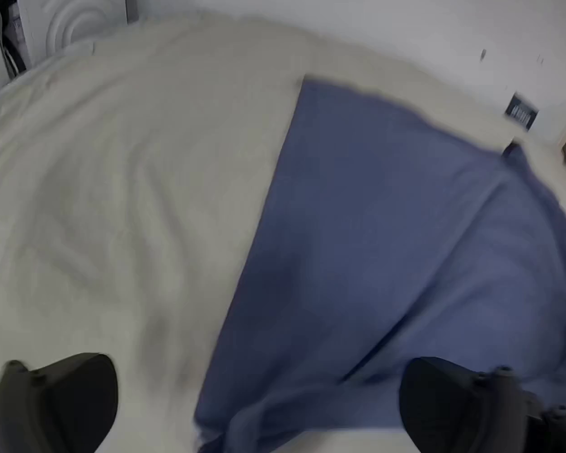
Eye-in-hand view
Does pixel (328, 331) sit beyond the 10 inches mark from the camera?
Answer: nope
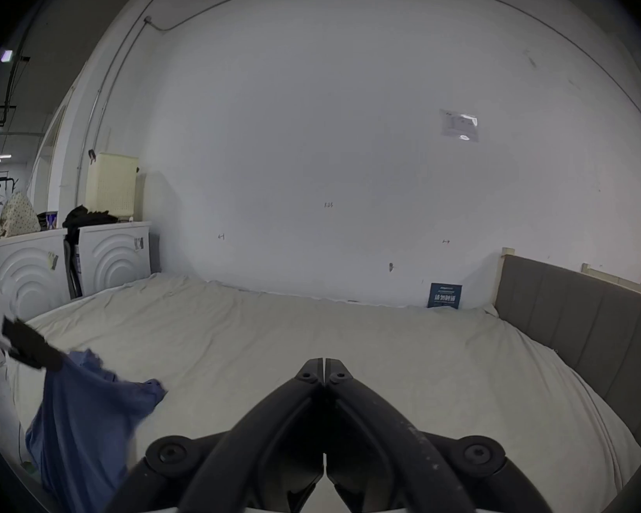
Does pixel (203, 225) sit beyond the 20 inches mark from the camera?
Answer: yep
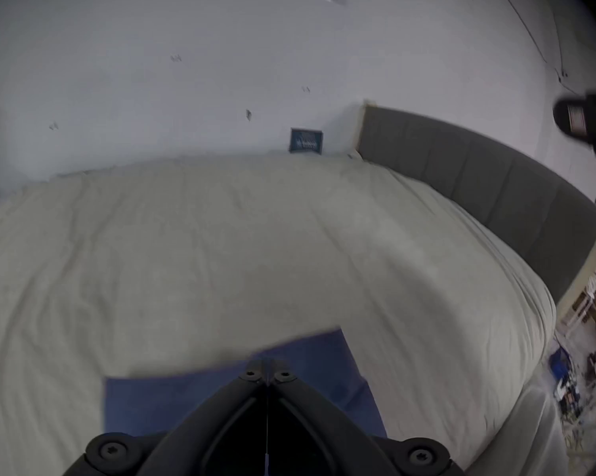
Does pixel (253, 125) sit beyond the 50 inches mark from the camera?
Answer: nope
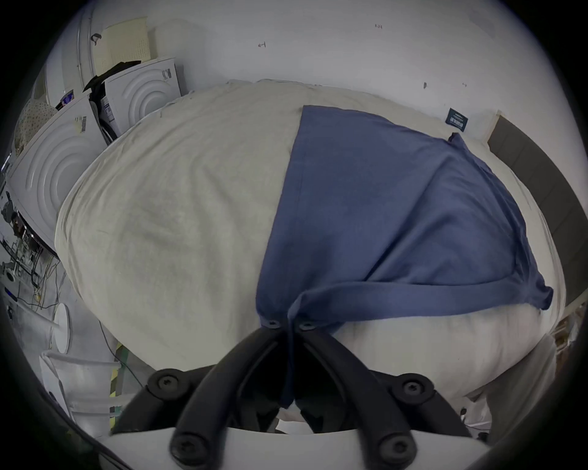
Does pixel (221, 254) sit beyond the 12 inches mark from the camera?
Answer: nope
